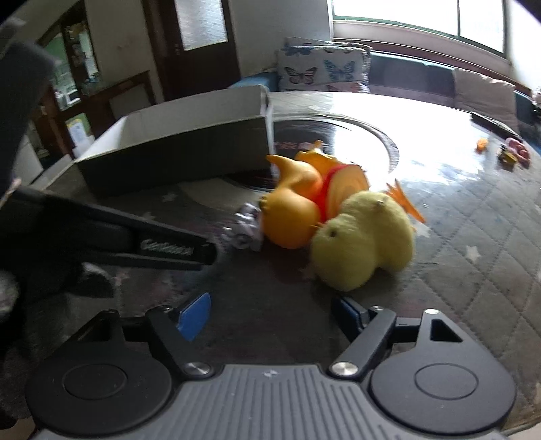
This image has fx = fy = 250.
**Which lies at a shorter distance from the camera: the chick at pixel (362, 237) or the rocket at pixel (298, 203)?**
chick

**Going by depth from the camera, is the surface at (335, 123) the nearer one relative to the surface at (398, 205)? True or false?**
false

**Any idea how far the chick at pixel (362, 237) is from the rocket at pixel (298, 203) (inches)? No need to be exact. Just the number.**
2

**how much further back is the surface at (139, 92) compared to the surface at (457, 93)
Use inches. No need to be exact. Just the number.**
30

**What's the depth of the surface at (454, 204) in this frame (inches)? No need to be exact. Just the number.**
9

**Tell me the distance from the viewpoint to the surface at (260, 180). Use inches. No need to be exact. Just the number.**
11

